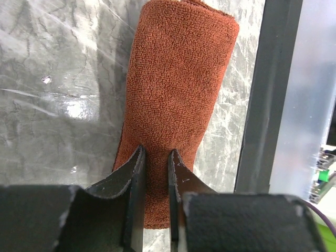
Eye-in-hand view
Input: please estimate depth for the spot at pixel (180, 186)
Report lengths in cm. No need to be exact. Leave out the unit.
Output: 8
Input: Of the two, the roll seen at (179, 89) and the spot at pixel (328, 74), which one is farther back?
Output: spot at pixel (328, 74)
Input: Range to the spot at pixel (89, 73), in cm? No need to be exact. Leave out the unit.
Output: 14
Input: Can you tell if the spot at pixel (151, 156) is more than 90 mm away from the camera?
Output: yes
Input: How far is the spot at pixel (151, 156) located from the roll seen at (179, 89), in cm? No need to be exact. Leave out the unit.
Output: 5
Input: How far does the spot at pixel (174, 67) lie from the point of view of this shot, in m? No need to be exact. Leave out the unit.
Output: 0.12
